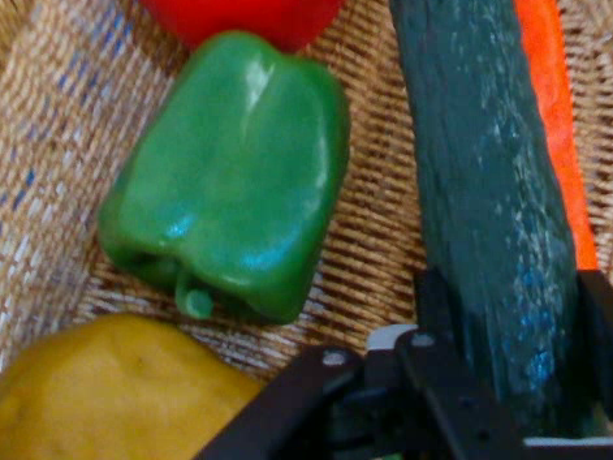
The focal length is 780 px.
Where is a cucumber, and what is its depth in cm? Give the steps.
Location: (496, 231)
Edges: (417, 159), (544, 127)
Size in pixels = √((544 − 417)² + (159 − 127)²) = 131 px
True size ≈ 2.9 cm
Depth = focal length × true size / size in pixels = 780 × 2.9 / 131 = 17.3 cm
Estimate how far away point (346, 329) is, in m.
0.270
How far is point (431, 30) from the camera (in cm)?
18.4
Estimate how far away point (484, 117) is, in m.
0.173
